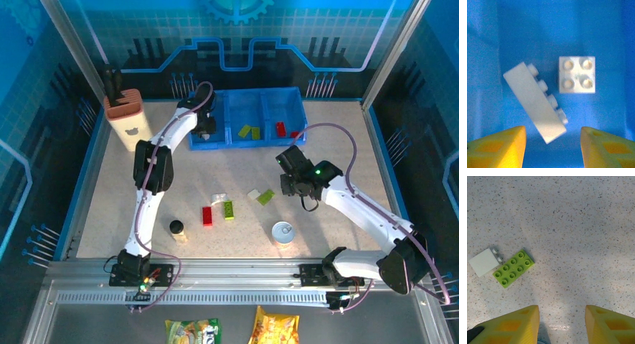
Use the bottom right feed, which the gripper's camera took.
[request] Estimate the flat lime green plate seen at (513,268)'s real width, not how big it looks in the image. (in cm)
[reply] 3.2 centimeters
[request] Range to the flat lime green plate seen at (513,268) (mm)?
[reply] 222 millimeters
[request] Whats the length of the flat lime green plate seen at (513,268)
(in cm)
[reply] 6.4 centimeters
